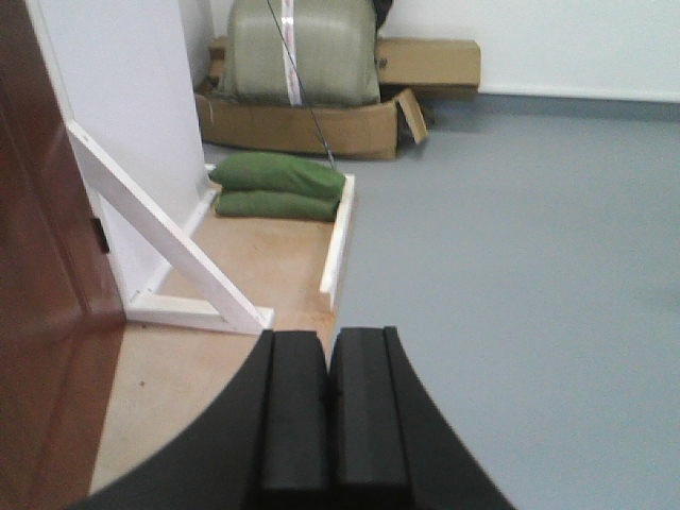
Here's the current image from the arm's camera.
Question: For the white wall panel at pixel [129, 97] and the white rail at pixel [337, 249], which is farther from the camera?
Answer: the white rail

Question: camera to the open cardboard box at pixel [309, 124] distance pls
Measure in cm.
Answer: 219.0 centimetres

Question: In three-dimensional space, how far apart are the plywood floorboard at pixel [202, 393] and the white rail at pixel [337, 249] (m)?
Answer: 0.578 metres

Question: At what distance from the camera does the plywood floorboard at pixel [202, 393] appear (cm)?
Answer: 128.6 centimetres

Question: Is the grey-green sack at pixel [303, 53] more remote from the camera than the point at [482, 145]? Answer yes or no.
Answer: no

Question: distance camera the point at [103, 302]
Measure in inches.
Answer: 51.1 inches

